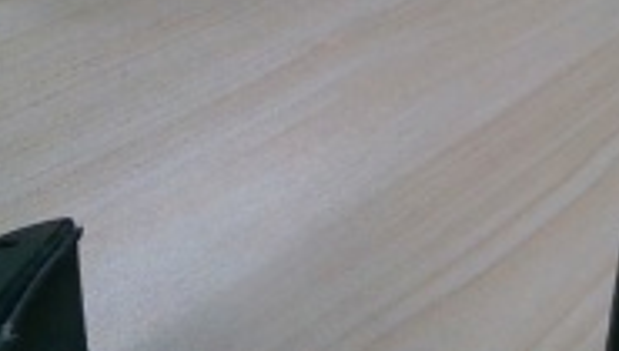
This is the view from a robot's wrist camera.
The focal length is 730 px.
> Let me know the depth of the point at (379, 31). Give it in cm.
Around 18.7 cm
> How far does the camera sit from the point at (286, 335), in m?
Around 0.140 m
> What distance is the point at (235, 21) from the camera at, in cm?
Around 17.5 cm
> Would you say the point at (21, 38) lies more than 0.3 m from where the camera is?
No
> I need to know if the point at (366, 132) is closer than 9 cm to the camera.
No
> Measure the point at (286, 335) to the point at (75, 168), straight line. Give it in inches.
Around 2.1 in
